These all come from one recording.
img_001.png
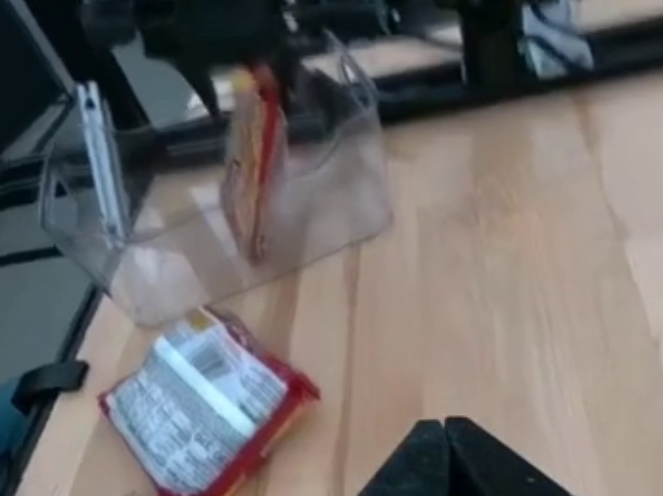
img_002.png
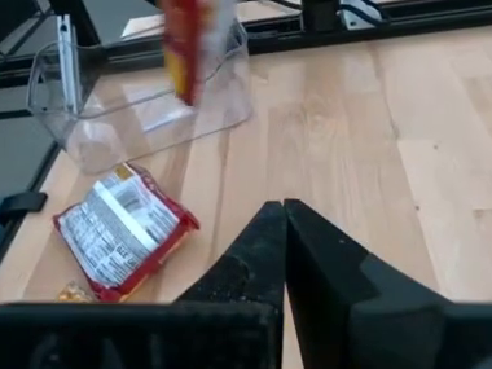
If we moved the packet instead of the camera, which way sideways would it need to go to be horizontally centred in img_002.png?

right

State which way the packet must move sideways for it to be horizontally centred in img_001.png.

right

